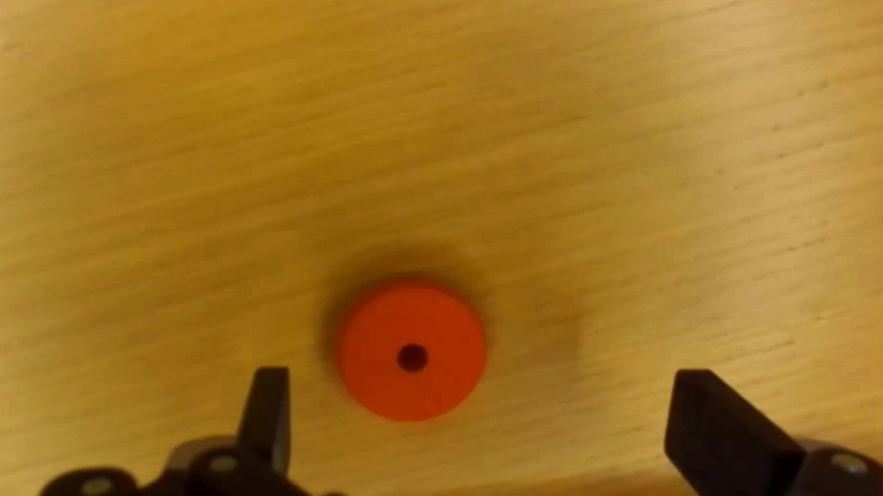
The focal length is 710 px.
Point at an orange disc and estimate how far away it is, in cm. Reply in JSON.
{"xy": [411, 345], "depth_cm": 17.4}
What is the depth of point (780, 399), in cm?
19.1
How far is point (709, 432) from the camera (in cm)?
14.2
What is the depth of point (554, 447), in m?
0.192
